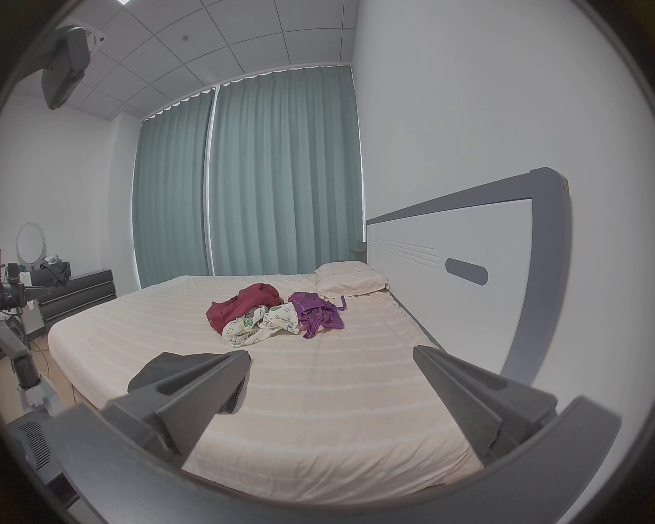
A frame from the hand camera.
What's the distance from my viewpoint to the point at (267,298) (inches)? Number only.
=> 29.4
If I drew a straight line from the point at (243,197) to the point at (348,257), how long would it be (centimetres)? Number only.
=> 134.4
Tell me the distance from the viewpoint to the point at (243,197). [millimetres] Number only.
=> 1814
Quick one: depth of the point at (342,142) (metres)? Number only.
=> 1.720
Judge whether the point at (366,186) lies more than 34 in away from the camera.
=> Yes
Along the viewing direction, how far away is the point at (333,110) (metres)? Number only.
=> 1.649
